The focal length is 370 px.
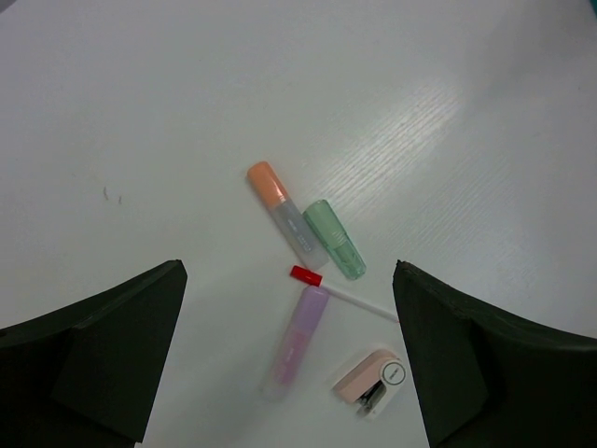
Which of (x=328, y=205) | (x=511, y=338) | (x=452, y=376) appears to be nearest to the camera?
(x=511, y=338)

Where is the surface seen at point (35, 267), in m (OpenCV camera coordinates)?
(-0.270, 0.044, 0.367)

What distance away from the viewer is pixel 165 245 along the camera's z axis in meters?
0.366

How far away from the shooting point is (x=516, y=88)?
369mm

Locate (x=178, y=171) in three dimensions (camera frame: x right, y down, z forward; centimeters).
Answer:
(-12.5, -5.4, 36.9)

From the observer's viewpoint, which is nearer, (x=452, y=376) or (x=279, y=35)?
(x=452, y=376)

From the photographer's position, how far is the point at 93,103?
1.221ft

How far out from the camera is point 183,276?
154 millimetres

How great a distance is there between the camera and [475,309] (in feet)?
0.302

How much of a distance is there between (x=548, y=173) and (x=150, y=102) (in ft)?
1.345

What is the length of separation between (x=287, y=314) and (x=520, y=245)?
243 millimetres

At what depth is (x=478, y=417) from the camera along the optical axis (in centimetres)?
7.8

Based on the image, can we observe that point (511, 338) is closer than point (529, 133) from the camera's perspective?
Yes

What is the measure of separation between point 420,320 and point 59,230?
381 millimetres

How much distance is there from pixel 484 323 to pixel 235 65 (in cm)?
36.1

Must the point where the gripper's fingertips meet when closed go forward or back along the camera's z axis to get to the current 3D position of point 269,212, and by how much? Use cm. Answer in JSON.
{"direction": "forward", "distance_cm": 21.7}

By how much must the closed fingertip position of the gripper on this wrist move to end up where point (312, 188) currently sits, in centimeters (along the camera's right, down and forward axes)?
(1.7, -5.5, 21.8)

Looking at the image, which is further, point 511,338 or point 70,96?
point 70,96

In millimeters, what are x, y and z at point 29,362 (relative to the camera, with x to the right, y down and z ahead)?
(-50, 25, 66)

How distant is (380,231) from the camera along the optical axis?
36.5 cm

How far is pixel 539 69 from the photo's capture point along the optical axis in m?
0.369

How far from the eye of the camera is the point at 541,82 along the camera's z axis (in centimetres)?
36.9

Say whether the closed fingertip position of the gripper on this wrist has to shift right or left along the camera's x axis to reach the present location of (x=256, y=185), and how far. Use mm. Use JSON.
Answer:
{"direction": "left", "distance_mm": 38}

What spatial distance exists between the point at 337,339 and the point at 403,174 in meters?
0.177

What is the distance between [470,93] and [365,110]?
10.9 centimetres

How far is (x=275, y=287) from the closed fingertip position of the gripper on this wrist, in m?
0.220

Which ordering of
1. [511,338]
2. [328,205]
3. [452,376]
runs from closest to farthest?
[511,338] → [452,376] → [328,205]
